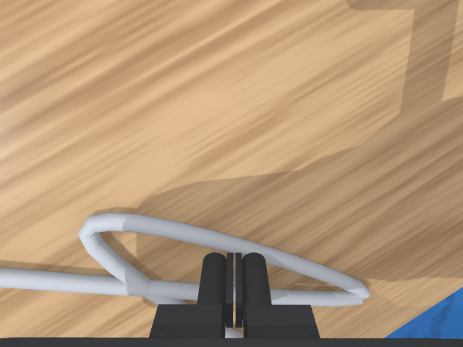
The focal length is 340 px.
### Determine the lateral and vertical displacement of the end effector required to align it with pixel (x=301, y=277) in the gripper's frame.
Roughly 0.031 metres to the right and 0.019 metres down.

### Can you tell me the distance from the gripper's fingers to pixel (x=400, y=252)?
Approximately 0.088 metres.

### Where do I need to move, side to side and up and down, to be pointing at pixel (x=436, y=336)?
0.118 metres to the right and 0.076 metres down should do it.

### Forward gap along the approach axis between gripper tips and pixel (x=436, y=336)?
It's 0.035 metres.

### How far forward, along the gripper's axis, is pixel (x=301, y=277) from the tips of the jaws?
Pixel (x=301, y=277): 0.015 metres.

